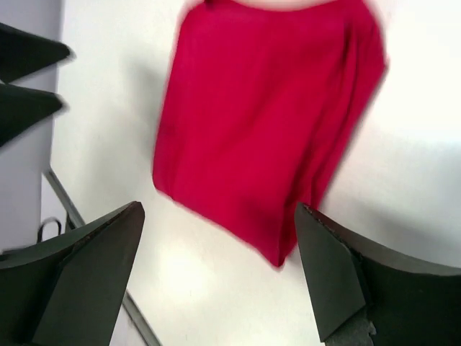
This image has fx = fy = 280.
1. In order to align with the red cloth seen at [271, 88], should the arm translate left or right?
right
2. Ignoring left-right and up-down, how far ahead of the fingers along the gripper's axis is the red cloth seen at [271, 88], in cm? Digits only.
13
